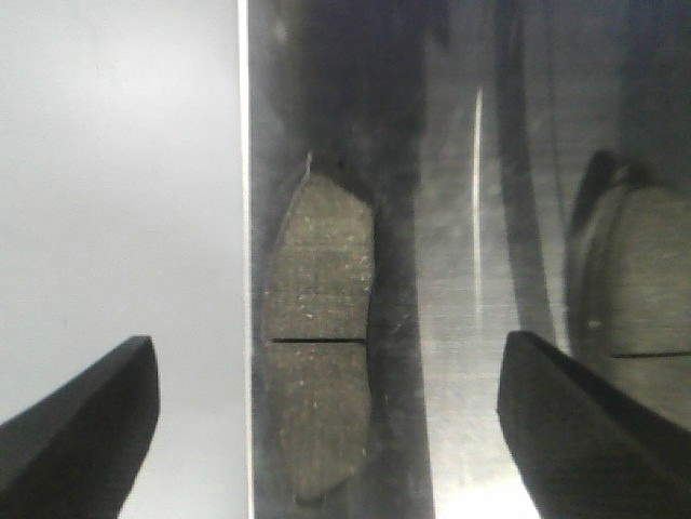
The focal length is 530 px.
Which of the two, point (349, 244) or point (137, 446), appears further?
point (349, 244)

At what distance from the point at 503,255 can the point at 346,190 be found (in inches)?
2.19

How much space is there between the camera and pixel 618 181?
6.77 inches

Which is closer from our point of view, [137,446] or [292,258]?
[137,446]

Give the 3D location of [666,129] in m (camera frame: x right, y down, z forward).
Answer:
(0.108, -0.034, 0.174)

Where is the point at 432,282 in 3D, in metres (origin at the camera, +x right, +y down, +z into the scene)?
(0.032, 0.015, 0.174)

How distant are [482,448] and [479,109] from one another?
0.109 meters

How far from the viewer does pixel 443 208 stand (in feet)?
0.572

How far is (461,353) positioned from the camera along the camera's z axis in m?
0.174

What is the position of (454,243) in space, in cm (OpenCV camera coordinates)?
(4.0, 0.3, 17.5)

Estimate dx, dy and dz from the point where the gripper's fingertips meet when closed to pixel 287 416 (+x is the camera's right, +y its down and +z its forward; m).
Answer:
(-0.015, 0.027, 0.047)

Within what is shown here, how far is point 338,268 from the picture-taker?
0.168 metres

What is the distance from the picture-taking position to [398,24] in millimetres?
174

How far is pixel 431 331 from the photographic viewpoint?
0.572 feet

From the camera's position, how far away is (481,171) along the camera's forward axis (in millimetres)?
175

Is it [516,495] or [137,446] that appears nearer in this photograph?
[137,446]

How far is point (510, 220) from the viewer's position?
17.4cm

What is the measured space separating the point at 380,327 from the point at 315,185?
5.0cm

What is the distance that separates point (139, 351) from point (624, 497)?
0.281 ft

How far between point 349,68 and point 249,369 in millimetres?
102

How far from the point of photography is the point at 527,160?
0.173m

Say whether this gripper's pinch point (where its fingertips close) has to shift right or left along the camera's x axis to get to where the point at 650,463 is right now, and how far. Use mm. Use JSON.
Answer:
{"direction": "right", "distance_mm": 42}

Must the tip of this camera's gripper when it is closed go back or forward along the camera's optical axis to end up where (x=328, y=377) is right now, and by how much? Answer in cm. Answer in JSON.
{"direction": "forward", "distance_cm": 4.7}

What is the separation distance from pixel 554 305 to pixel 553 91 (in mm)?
69

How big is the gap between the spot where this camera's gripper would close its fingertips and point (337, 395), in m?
0.051
